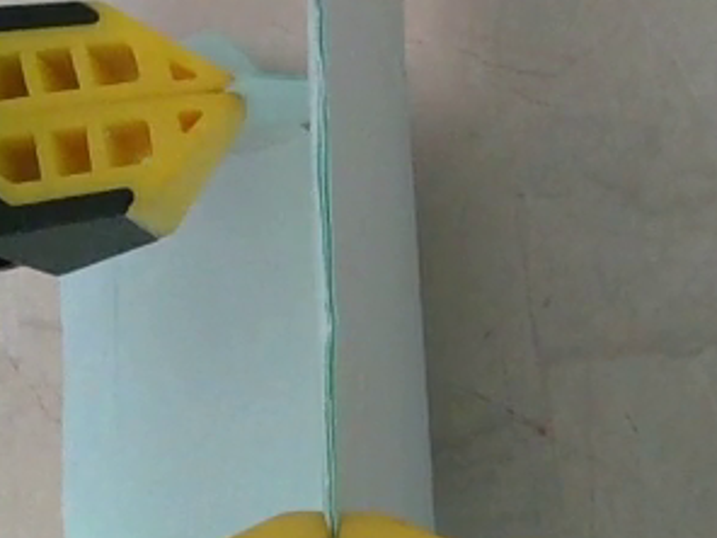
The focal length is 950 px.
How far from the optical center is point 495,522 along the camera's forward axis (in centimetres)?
25.0

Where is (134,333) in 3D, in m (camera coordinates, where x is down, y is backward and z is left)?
(0.022, -0.327, 0.077)

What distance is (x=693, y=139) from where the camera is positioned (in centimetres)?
21.3

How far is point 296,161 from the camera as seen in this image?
0.279 metres

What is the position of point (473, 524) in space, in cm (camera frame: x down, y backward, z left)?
(6.6, -25.3, -3.0)

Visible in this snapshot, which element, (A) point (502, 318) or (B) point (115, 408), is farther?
(B) point (115, 408)

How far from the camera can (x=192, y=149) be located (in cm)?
20.7

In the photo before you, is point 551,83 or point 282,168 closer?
point 551,83

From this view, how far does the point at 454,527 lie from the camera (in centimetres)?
25.7

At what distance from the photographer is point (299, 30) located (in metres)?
0.285

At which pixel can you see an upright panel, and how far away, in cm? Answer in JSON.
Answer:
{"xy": [190, 379], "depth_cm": 30.9}

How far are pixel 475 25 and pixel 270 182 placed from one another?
0.257 ft

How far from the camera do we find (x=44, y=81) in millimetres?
199

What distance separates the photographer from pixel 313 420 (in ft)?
0.909

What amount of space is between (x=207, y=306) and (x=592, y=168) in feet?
0.435

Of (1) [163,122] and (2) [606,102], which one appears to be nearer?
(1) [163,122]

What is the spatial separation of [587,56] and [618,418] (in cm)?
8.6

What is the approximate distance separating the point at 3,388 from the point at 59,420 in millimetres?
43
